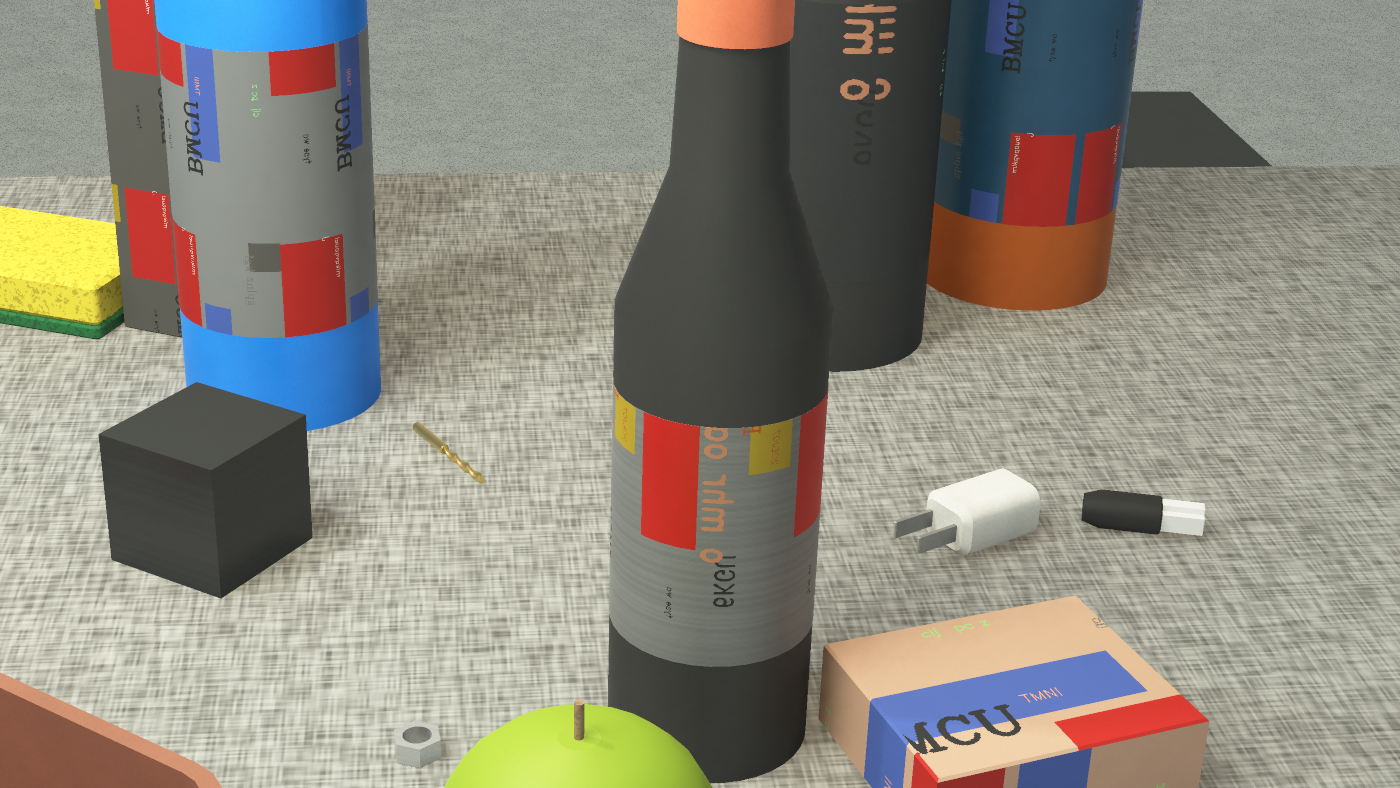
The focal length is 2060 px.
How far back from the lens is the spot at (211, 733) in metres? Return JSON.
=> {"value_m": 0.612}
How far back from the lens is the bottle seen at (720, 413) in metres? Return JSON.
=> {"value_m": 0.546}
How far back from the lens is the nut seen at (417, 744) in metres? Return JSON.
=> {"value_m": 0.598}
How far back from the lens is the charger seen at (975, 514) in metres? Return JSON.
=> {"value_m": 0.713}
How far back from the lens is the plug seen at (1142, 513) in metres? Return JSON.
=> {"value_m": 0.734}
